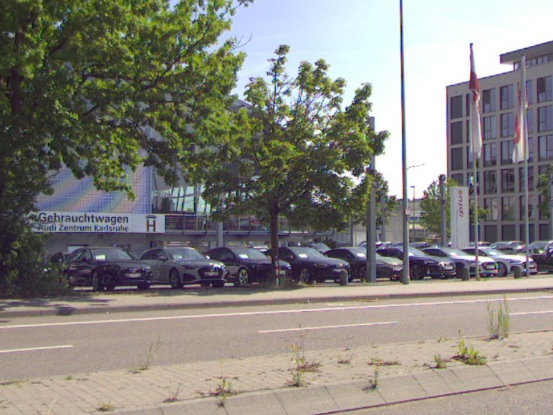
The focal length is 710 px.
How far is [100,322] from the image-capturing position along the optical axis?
11.5m

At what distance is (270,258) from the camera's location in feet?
74.9

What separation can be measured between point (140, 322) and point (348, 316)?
3544 millimetres

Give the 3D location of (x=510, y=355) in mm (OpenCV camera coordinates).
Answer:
(2286, 1404, 7234)

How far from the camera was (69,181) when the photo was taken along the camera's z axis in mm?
37075

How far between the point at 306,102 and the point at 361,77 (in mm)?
1857

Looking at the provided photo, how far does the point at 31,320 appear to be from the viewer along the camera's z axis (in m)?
11.7

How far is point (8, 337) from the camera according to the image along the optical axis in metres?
9.39

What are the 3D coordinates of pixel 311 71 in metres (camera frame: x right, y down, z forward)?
(1.09, -4.23, 23.16)

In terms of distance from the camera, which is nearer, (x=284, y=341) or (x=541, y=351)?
(x=541, y=351)

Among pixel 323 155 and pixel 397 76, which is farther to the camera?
pixel 397 76

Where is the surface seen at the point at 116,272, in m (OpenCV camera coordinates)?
(-4.93, 1.93, 21.26)

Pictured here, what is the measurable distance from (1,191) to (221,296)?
6.09 m

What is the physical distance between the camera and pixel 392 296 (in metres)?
18.1

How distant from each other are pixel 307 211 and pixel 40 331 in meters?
12.4

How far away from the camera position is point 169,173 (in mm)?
17621

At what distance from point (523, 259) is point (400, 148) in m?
8.99

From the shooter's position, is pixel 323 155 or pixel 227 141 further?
pixel 323 155

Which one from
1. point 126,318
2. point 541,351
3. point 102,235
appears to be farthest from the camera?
point 102,235

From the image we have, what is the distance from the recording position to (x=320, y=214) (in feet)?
72.7

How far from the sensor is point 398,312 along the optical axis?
13.3 m

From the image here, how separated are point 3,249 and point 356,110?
10927 millimetres

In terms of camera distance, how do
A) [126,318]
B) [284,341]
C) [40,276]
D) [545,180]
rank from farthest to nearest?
[545,180] > [40,276] > [126,318] > [284,341]
